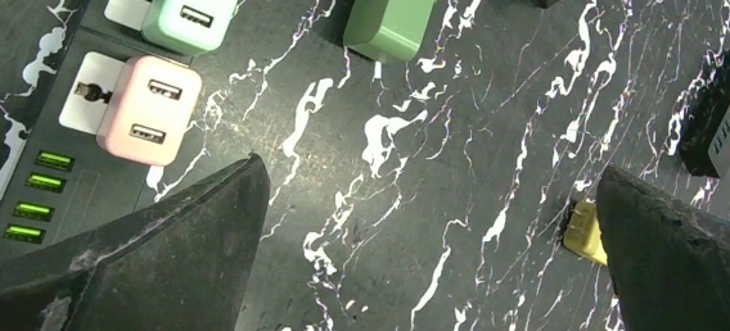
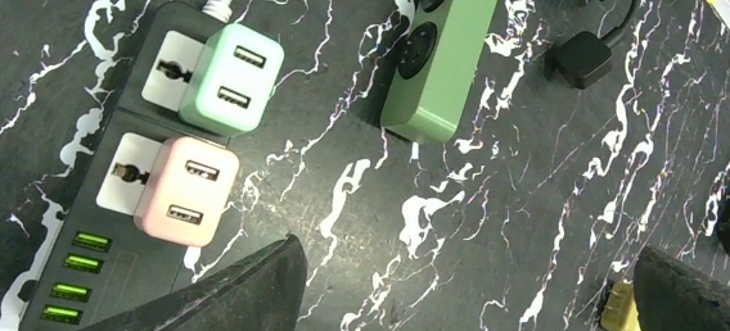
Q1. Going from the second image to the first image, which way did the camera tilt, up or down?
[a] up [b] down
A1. b

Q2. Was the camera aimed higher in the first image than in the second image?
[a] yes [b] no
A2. b

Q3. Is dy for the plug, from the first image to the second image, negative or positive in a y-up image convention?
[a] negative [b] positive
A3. a

